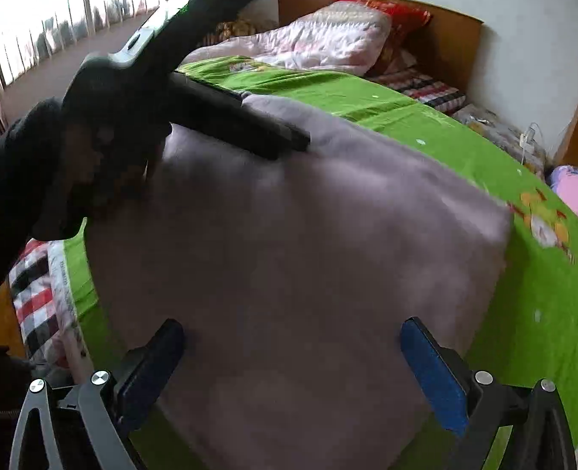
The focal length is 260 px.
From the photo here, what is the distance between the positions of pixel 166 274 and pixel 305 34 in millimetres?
1431

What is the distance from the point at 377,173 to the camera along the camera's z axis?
0.169 meters

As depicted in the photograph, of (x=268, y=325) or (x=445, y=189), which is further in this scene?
(x=445, y=189)

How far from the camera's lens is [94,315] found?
149mm

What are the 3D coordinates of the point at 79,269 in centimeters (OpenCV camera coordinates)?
(-18.4, 2.7, 17.5)

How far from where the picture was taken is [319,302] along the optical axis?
0.394 ft

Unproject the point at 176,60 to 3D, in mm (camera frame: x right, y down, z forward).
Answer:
(-54, -84, 97)

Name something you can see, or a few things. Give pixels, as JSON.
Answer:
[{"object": "wide window", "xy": [57, 23]}]

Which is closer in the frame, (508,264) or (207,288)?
(207,288)

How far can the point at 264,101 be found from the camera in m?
0.216

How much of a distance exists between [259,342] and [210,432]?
50mm

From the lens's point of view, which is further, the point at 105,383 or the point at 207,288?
the point at 207,288

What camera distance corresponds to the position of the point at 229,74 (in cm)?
45.5

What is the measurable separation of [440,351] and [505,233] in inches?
6.26

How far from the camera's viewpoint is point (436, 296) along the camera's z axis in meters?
0.120

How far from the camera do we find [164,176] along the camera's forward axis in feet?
0.538

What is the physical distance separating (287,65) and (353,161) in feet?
2.948

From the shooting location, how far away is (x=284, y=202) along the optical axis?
0.490ft
